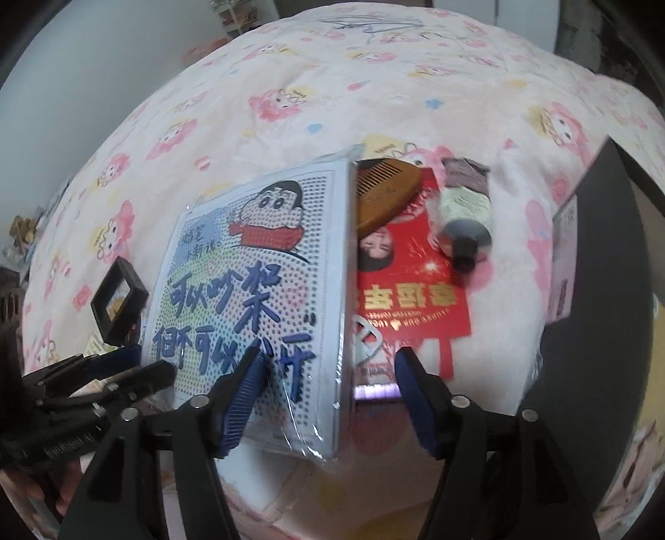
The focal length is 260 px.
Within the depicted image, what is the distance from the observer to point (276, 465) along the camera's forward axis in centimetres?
11.5

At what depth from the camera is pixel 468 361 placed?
0.114 m

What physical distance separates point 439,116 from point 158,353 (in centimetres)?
33.2

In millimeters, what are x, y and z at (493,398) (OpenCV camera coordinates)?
(84, 59, 103)

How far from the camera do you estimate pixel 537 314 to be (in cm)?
11.2

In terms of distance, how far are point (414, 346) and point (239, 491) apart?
0.142m

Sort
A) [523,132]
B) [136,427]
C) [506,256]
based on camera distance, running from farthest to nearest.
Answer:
[523,132] → [506,256] → [136,427]

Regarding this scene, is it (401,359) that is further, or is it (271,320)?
(271,320)

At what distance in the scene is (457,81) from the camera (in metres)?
0.207

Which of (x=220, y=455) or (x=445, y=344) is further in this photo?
(x=445, y=344)

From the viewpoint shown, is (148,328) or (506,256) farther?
(148,328)

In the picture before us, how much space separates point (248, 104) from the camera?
0.890 feet

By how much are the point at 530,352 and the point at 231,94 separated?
16.97 inches

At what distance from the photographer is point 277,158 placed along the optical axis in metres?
0.231

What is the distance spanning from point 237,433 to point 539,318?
0.162m

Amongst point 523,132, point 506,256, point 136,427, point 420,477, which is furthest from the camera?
point 523,132

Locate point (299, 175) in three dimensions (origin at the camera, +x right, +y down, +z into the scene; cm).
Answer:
(-1.9, -7.0, 15.4)

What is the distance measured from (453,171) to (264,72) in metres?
0.332

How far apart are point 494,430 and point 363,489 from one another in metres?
0.076

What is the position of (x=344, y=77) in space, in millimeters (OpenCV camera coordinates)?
(21, -303, 288)

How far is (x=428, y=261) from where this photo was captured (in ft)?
0.466

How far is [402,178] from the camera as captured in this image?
0.167 meters

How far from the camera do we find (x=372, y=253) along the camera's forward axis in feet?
0.496
